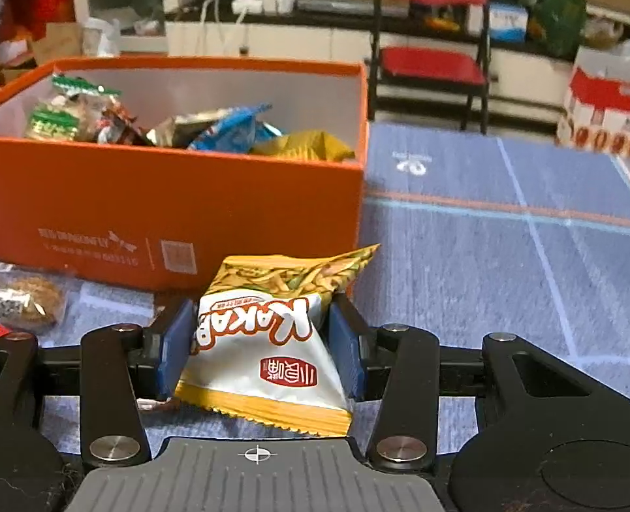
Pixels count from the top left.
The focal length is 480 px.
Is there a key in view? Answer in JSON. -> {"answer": false}
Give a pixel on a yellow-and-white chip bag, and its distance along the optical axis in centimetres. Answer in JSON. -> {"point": [272, 339], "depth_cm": 12.5}
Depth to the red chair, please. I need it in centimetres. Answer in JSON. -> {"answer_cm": 135.3}
